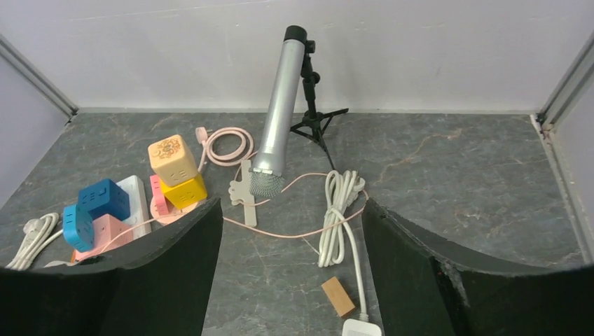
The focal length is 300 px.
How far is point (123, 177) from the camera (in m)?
0.67
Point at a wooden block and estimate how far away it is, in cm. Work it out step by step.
Location: (333, 288)
Edge pixels: (327, 280), (348, 313)
Size in pixels = sqrt((348 - 327)^2 + (313 - 280)^2) = 39 px
Real size: about 5.1 cm
Distance from the camera = focal length * real size / size in pixels = 300 * 5.1 / 39 = 39.2 cm
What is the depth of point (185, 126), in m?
0.73
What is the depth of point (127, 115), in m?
0.80
